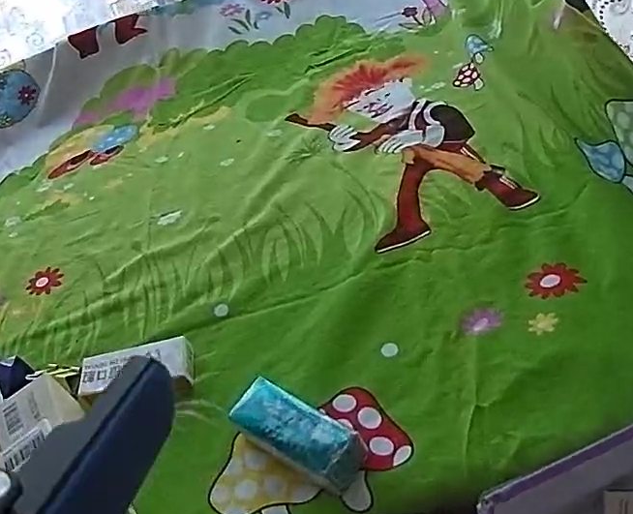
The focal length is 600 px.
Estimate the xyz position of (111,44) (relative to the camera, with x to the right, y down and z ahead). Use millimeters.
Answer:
(-269, -261, 696)

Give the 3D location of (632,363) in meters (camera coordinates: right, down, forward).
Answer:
(0.169, 0.062, 0.290)

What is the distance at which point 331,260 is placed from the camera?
16.10 inches

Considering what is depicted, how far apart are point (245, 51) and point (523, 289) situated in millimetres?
443

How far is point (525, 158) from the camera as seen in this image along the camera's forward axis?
42.6 cm

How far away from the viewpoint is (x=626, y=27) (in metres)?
0.895

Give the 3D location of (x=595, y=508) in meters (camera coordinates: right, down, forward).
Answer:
(0.161, 0.158, 0.309)

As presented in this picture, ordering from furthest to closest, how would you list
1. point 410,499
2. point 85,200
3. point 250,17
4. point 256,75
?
point 250,17
point 256,75
point 85,200
point 410,499

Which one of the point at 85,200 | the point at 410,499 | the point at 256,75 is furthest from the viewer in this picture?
the point at 256,75

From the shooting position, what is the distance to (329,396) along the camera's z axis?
1.107 feet

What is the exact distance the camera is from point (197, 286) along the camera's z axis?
0.425 metres

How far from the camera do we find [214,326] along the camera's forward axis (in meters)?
0.397

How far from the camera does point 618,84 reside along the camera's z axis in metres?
0.370

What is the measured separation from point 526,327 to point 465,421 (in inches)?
2.72

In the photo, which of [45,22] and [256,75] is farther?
[45,22]

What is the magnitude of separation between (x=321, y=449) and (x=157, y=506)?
0.368 ft

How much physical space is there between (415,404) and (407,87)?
32.3 centimetres

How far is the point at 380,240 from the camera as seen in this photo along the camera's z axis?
40.5 cm

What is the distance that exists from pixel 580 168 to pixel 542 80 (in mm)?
94

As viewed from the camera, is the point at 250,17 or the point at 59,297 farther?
the point at 250,17

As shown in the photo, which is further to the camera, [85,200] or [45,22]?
[45,22]

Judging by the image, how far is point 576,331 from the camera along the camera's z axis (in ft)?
1.032

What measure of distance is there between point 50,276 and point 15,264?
0.194ft
